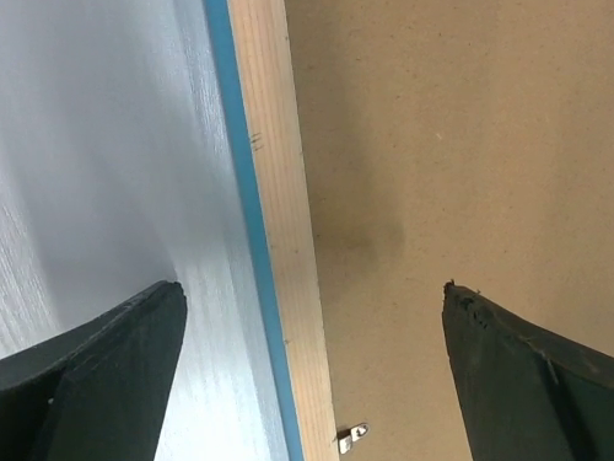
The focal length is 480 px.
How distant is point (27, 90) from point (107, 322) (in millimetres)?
59

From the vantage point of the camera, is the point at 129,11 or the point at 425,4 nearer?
the point at 129,11

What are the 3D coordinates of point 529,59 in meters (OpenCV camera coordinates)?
(0.076, -0.058, 0.162)

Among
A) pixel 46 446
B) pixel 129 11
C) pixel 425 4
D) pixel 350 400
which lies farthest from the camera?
pixel 350 400

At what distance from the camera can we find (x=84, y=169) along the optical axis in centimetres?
12.7

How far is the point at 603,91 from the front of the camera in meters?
0.182

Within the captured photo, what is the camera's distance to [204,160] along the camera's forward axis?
0.139m

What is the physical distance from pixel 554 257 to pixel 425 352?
72 millimetres

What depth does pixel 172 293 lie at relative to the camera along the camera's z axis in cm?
14.3

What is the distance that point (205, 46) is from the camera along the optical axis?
127 mm

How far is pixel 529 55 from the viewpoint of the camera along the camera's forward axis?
0.530ft

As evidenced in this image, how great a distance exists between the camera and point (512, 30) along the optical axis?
6.10 inches

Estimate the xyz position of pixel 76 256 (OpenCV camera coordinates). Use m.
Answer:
(-0.063, 0.007, 0.134)

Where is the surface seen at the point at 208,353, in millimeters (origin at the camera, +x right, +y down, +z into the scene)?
(-33, 41, 163)

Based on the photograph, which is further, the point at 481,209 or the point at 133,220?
the point at 481,209

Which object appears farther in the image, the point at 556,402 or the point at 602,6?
the point at 602,6

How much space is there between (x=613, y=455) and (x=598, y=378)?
0.041 ft

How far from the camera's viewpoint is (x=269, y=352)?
17.1 cm

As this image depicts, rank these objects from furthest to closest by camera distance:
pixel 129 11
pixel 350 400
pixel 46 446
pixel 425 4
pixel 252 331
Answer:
pixel 350 400 > pixel 252 331 > pixel 425 4 > pixel 129 11 > pixel 46 446

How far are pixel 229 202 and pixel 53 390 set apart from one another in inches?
3.05

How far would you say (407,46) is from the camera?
0.466 feet

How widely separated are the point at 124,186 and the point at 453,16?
0.356 feet

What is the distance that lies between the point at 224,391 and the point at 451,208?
104 millimetres
